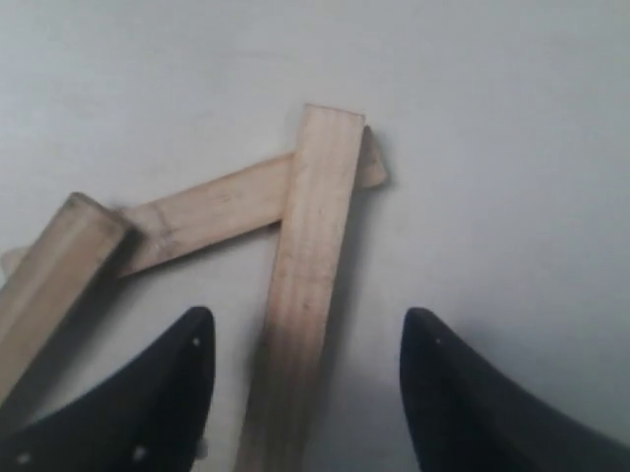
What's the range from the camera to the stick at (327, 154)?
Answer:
approximately 5.4 inches
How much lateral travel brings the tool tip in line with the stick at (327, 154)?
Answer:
right: 0.2 inches
